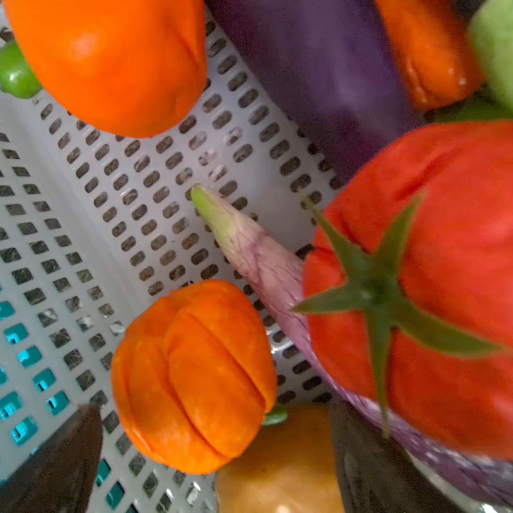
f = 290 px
- Does the tomato at (495, 289) lie more than 100 mm away from the gripper's fingertips in a direct line? Reply YES or NO.
- NO.
- Tell me if the fingertips are on the left or right side of the eggplant as seen in the image.
- Left.
- If the eggplant stays put, which way does the small orange pumpkin go to reach it, right or left?
- Right.
- For the eggplant to reach the tomato at (495, 289), which vertical direction in the image does it need to move?
- Down.
- Is the tomato at (495, 289) supposed to come closer to the camera or go farther from the camera to get to the eggplant?
- Farther.
- Considering only vertical motion in the image, which direction moves the gripper away from the small orange pumpkin?
- Down.
- In camera depth, does carrying the small orange pumpkin to the tomato at (495, 289) take it farther from the lens or closer to the lens?
- Closer.
